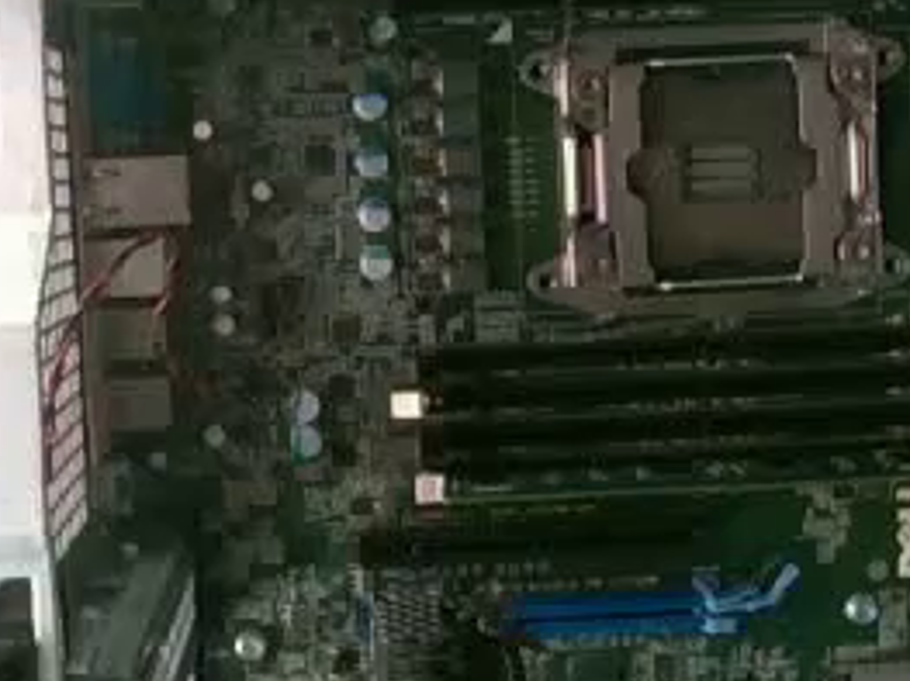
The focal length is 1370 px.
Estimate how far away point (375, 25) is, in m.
0.354
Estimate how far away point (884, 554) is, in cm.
36.7
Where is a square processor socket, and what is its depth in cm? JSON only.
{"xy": [714, 143], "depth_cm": 35.9}
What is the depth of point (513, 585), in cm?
36.2
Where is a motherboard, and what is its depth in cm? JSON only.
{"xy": [676, 316], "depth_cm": 36.0}
